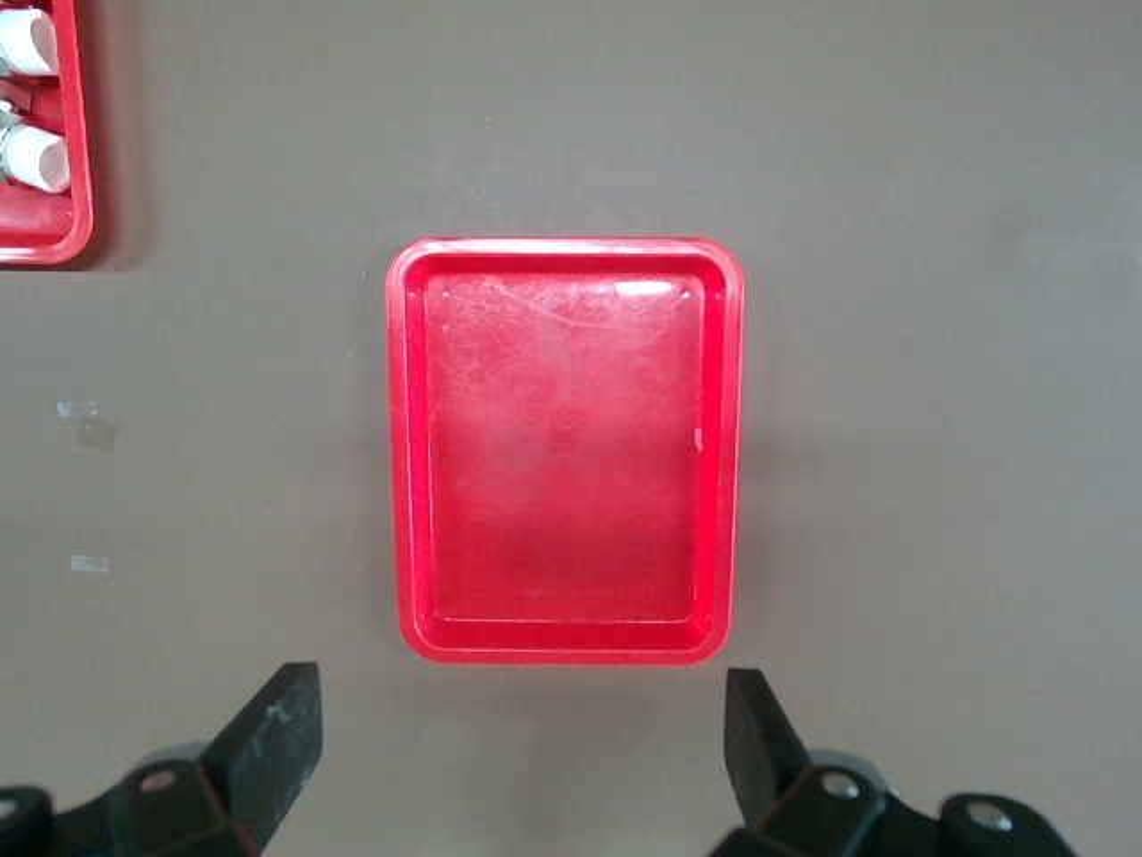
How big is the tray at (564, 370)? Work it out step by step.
True size ≈ 32.9 cm
Edges: (564, 240), (564, 663)
Size in the image = 663 − 240 = 423 px
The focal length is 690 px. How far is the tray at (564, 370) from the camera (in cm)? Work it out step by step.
Distance = focal length × true size / size in the image = 690 × 32.9 / 423 = 53.7 cm
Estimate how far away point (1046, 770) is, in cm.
59.3
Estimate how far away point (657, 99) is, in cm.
51.3
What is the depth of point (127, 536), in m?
0.573
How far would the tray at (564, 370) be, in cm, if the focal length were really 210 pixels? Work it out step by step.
Distance = focal length × true size / size in the image = 210 × 32.9 / 423 = 16.3 cm
